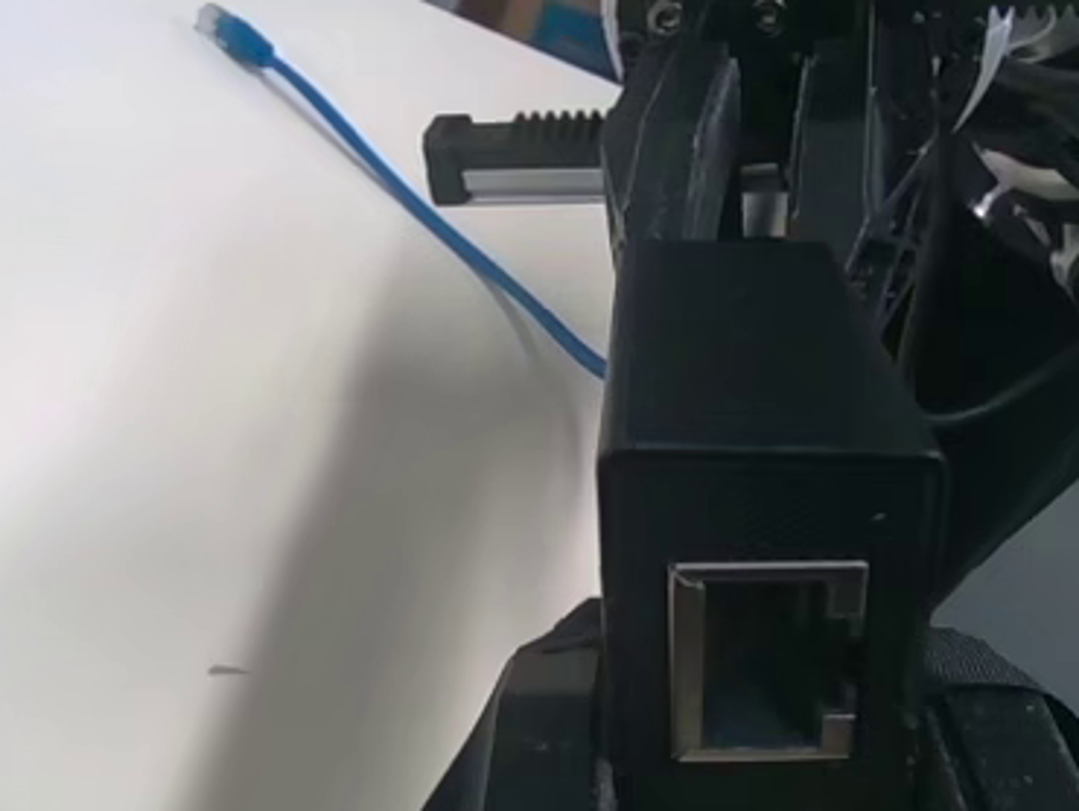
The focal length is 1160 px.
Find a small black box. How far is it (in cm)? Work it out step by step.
Position in the image: (762, 631)
Endpoints: (608, 679), (914, 679)
Span in the image = 914 - 608 = 306 px
Physical span ~ 1.9 cm
Depth = focal length * physical span / span in the image = 1160 * 1.9 / 306 = 7.2 cm
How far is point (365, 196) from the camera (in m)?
0.37
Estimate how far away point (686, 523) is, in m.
0.07
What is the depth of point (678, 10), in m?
0.15
